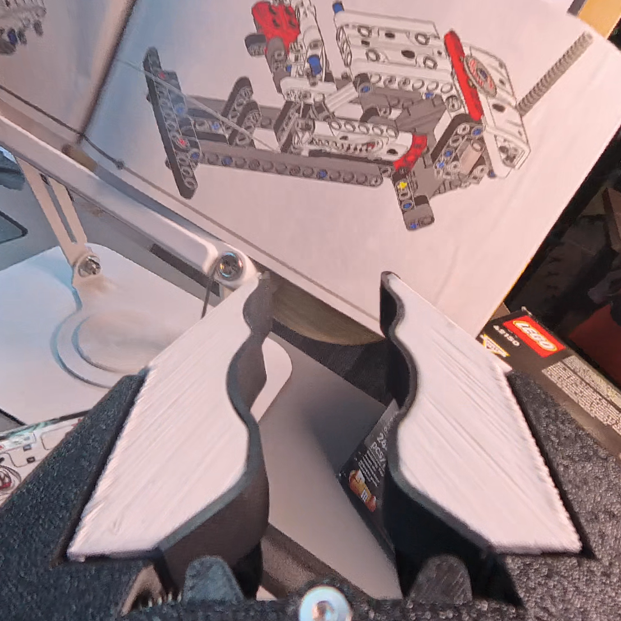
Query: Distance from camera: which is greater, the surface at 159,369 or the surface at 23,164?
Result: the surface at 23,164
Query: How far into the scene is the surface at 59,25, counting from the camera? In centimetres, please.
Result: roughly 19.7 centimeters
Query: Range to the surface at 99,297? In centimetres, please.
Result: roughly 36.0 centimeters
Query: Let me know whether the surface at 196,307 is farther from the camera than 80 centimeters.
Result: no
Query: Tell me how far into the scene the surface at 530,99 sits, measured from the camera. In centimetres, please.
Result: roughly 15.9 centimeters
Query: I'm wondering how far the surface at 59,25 is from the surface at 23,164. In centimetres, please.
Result: roughly 10.6 centimeters
Query: i need the depth for the surface at 532,412
In centimetres, please.
Result: roughly 8.2 centimeters
